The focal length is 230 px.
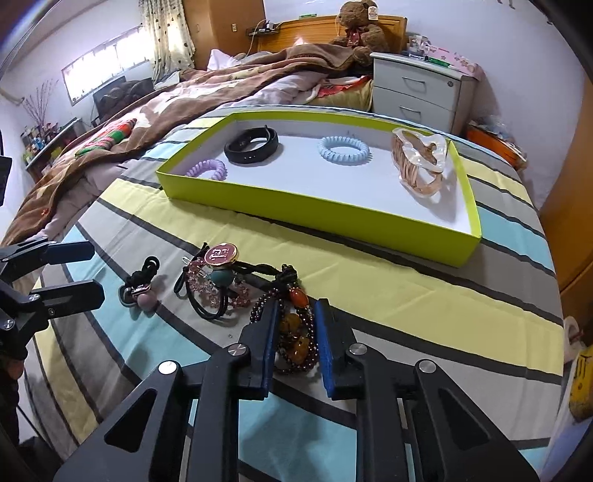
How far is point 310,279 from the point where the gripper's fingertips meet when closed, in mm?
23

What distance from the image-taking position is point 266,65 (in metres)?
0.864

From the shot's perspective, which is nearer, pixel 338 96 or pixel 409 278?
pixel 409 278

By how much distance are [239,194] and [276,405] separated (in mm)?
140

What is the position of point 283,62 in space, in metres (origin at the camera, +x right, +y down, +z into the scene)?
(-0.054, -0.873, 0.804)

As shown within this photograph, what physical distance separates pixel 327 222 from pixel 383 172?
0.316 feet

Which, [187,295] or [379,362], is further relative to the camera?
[187,295]

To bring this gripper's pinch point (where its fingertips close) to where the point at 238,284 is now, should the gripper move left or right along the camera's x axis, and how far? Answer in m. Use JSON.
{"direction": "left", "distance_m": 0.037}

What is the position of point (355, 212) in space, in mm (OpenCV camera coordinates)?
(36, -22, 133)

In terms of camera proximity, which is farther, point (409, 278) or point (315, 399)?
point (409, 278)

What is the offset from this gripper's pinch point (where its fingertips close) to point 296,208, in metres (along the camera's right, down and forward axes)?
(0.000, -0.063, 0.022)

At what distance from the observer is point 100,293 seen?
0.322ft

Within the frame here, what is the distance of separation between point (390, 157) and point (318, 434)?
0.247 m

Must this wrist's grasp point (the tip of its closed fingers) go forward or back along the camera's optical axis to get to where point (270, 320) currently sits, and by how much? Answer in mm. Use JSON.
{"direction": "back", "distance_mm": 35}

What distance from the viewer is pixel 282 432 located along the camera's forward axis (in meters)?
0.087

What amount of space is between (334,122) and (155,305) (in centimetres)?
25.4

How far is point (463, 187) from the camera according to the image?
0.146 meters

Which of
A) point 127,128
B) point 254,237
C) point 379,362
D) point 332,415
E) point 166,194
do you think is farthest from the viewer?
point 127,128

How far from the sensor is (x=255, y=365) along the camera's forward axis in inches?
2.79

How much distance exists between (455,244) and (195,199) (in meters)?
0.209

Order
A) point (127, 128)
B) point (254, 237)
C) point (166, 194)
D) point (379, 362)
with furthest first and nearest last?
point (127, 128) → point (166, 194) → point (254, 237) → point (379, 362)

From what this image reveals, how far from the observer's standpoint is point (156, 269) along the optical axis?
5.84 inches

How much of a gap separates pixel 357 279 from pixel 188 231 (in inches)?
5.49

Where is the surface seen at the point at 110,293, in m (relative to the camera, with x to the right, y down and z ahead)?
(-0.157, 0.038, 0.145)

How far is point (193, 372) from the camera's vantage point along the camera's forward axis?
0.067 meters

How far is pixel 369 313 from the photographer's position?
12.3 centimetres

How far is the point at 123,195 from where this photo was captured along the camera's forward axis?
23.5 cm
